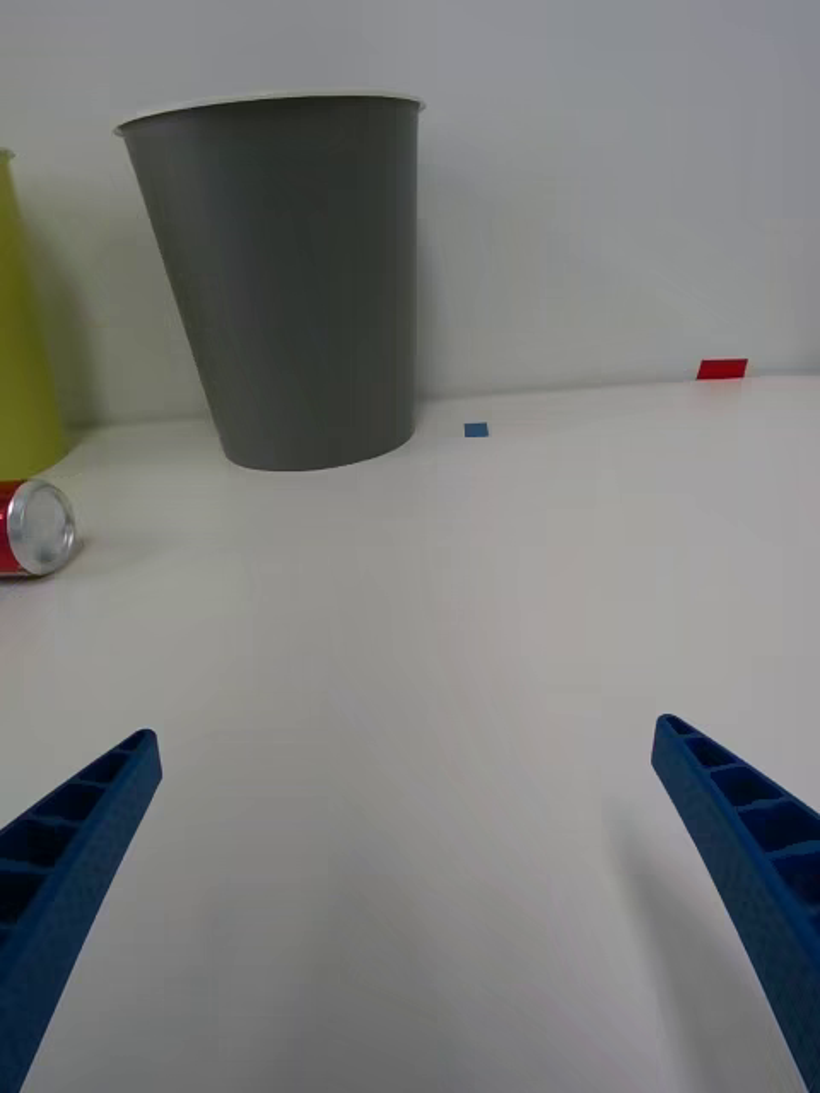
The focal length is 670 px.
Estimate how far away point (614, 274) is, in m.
0.589
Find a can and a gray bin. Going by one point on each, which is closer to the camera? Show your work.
Can: at (35, 526), depth ≈ 35.5 cm
Gray bin: at (291, 284), depth ≈ 42.3 cm
Compare the depths: 35.5 < 42.3
Answer: can
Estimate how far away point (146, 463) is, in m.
0.534
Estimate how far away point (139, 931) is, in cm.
17.7
